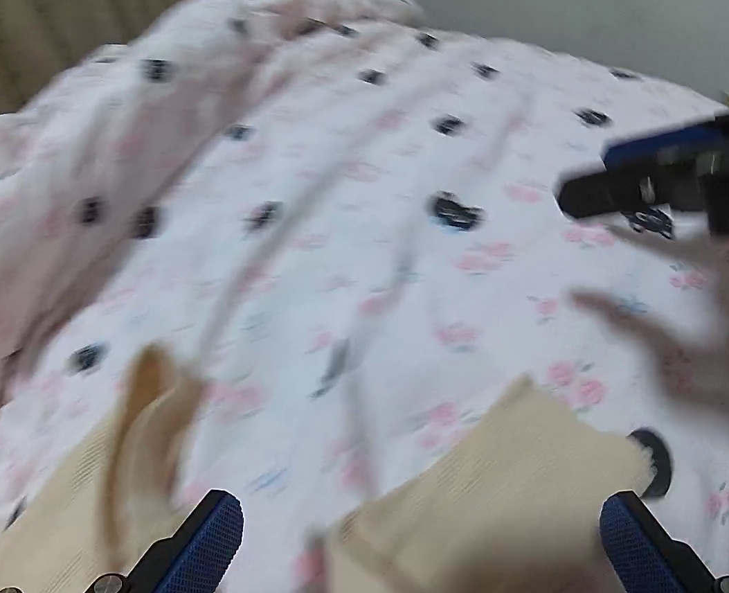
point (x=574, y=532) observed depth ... 0.119 m
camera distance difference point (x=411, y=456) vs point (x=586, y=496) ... 0.027 m
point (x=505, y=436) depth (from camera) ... 0.150 m
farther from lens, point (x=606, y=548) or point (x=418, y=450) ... point (x=418, y=450)
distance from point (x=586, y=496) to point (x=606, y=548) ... 0.047 m
